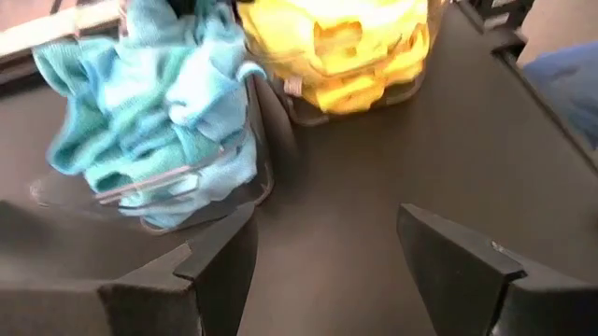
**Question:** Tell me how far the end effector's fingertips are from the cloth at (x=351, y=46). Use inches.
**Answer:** 7.4

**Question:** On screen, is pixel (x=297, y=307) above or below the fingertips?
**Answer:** below

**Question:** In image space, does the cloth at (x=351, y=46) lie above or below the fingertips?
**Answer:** above

